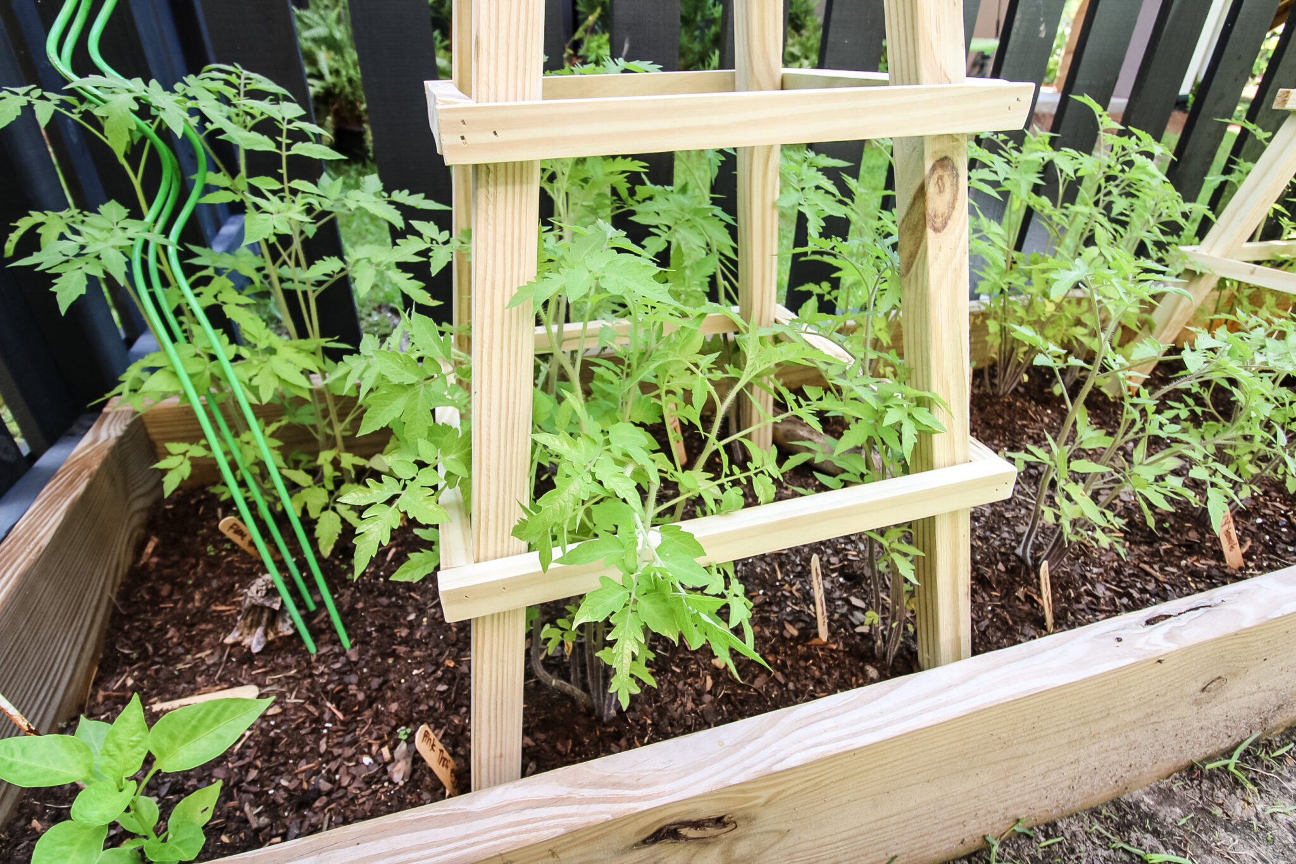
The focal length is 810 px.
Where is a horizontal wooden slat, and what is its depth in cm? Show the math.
Pixel: (717, 121)
Edge pixels: (437, 131), (1028, 105)
Apparent span = √((1028 − 437)² + (131 − 105)²) = 592 px
Physical span ≈ 40.3 cm
Depth = focal length × physical span ÷ apparent span = 810 × 40.3 ÷ 592 = 55.1 cm
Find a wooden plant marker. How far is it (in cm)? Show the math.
Pixel: (209, 695)
Edge pixels: (149, 707), (259, 689)
Apparent span = √((259 − 149)² + (707 − 689)²) = 111 px
Physical span ≈ 11.5 cm
Depth = focal length × physical span ÷ apparent span = 810 × 11.5 ÷ 111 = 83.9 cm
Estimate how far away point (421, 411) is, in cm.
63.9
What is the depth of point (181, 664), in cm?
86.2
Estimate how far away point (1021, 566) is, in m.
1.020
